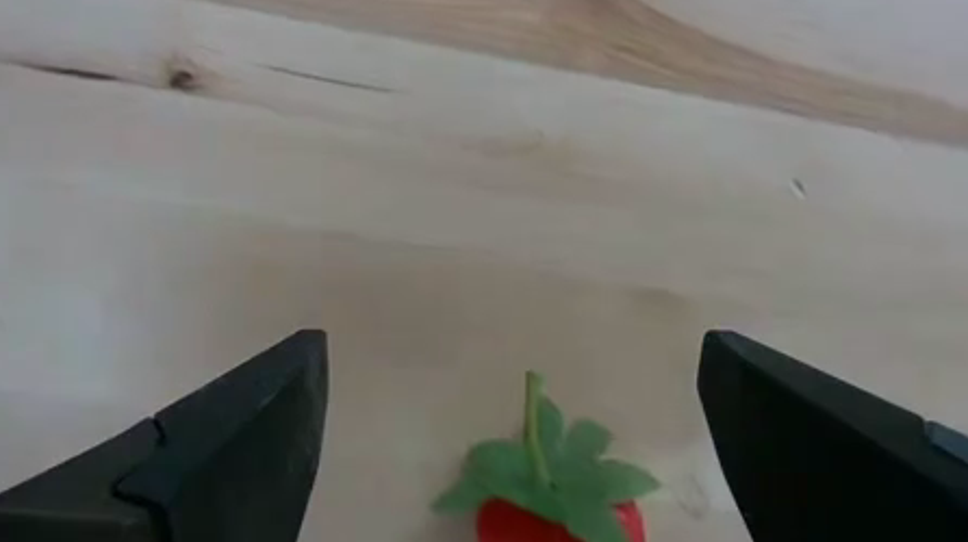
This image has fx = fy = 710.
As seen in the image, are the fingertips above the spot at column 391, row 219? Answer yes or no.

No.

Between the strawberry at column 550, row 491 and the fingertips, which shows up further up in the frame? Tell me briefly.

The fingertips are further up in the frame.

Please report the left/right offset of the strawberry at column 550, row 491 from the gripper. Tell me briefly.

Maybe 0.6 centimeters to the right.

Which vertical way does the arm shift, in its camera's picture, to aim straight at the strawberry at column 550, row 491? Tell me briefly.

Looks like down.

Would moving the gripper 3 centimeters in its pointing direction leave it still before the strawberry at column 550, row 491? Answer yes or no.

No.

